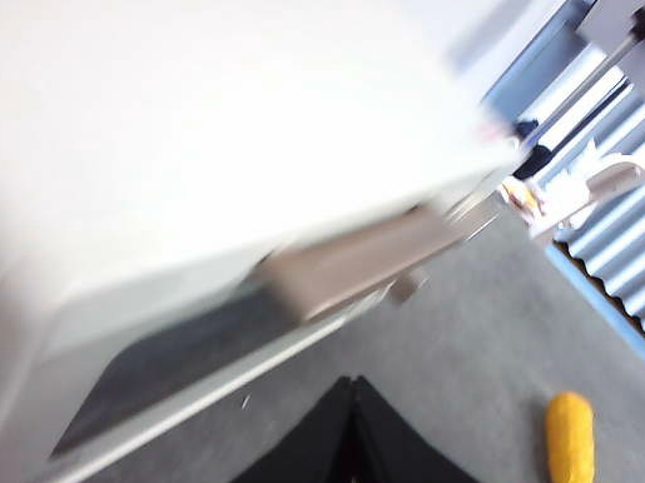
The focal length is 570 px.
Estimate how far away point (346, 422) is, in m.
0.11
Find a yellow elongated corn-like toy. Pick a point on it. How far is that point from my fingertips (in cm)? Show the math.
Where the fingertips would meet: at (356, 417), depth ≈ 12.3 cm
Yellow elongated corn-like toy: at (569, 417), depth ≈ 56.9 cm
Forward = object depth - fingertip depth = 56.9 - 12.3 = 44.6 cm
Right of the fingertips ≈ 21.6 cm
Down from the fingertips ≈ 10.6 cm
Straight-line distance = sqrt(forward^2 + right^2 + down^2) = sqrt(44.6^2 + 21.6^2 + 10.6^2) = 50.7 cm
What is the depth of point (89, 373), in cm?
18.2
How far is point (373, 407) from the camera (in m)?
0.11
